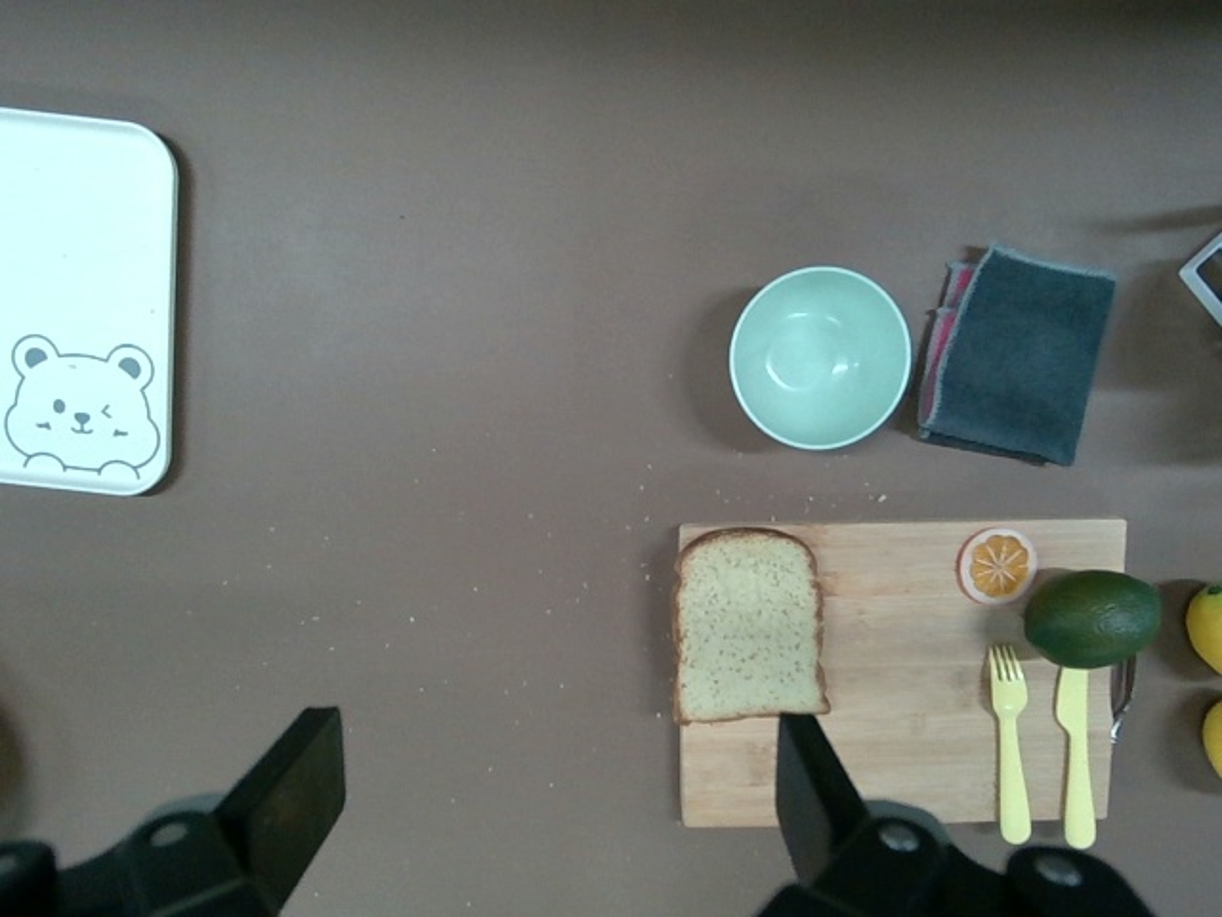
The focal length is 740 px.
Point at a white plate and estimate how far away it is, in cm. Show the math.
Location: (86, 182)
Edge pixels: (88, 119), (88, 490)
Span in pixels = 490 - 119 = 371 px
True span ≈ 26.9 cm
Depth = focal length × true span / span in pixels = 740 × 26.9 / 371 = 53.7 cm
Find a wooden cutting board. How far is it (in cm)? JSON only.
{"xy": [909, 725], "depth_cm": 55.7}
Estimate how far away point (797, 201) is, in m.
0.53
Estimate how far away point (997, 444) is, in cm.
52.4
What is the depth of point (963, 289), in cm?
52.5
